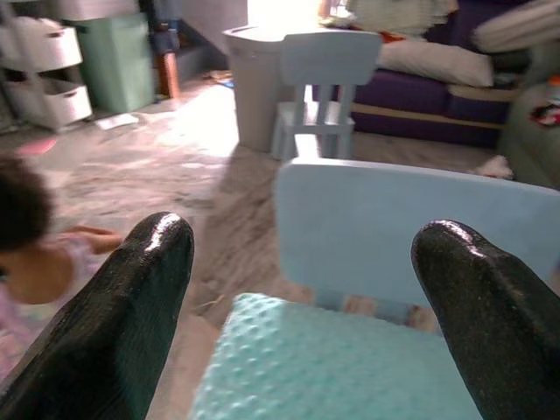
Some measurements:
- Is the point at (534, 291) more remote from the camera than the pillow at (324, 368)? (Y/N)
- N.
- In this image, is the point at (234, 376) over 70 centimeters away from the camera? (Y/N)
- N.
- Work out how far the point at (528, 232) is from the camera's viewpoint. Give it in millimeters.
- 450 millimeters.
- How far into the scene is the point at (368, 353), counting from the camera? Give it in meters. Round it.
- 0.43 meters.
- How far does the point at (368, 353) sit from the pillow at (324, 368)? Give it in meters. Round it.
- 0.06 meters.
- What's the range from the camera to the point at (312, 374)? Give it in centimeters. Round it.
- 41 centimeters.
